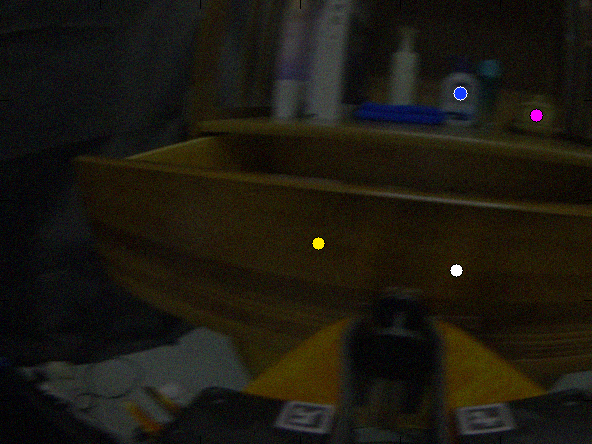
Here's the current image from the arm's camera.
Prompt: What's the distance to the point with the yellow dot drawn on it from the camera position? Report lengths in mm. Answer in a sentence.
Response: The point with the yellow dot drawn on it sits 151 millimetres from the camera.

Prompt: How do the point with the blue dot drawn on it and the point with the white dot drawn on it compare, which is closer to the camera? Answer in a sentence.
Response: Depth-wise, of the point with the blue dot drawn on it and the point with the white dot drawn on it, the nearer is the point with the white dot drawn on it.

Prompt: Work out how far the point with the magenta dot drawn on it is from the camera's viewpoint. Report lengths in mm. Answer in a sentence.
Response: The photo places the point with the magenta dot drawn on it at a depth of 381 millimetres.

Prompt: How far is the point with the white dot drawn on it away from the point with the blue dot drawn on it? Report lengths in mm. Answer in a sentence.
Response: Going straight from the point with the white dot drawn on it to the point with the blue dot drawn on it covers 431 millimetres.

